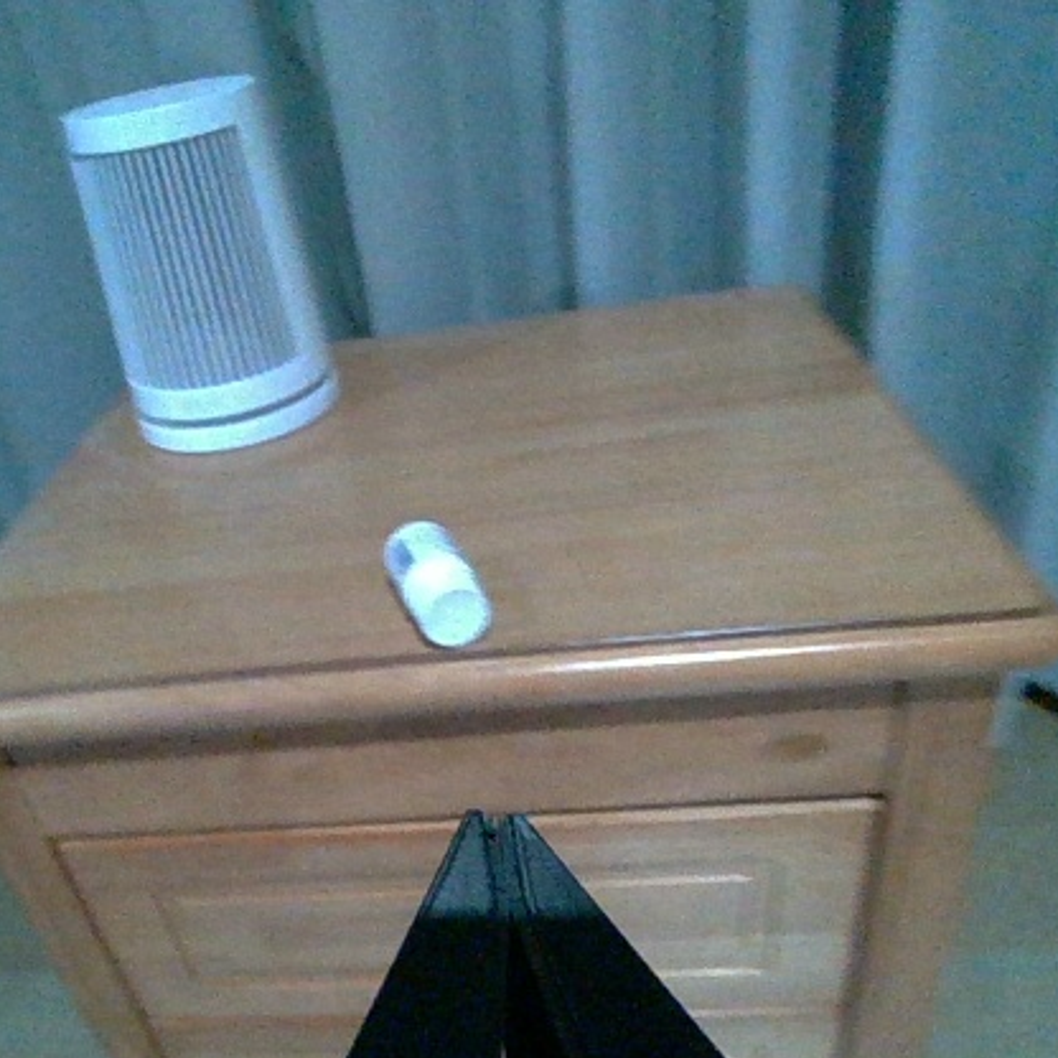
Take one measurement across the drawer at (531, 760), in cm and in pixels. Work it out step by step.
Actual size ≈ 38.0 cm
Edge pixels: (22, 791), (887, 740)
Size in pixels = √((887 - 22)² + (791 - 740)²) = 867 px
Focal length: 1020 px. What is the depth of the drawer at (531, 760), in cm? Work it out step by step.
Depth = focal length · actual size / size in pixels = 1020 · 38.0 / 867 = 44.7 cm
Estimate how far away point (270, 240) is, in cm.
56.3
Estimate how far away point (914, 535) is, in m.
0.41
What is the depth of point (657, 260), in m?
0.75
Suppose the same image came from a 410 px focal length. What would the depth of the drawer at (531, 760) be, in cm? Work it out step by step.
Depth = focal length · actual size / size in pixels = 410 · 38.0 / 867 = 18.0 cm
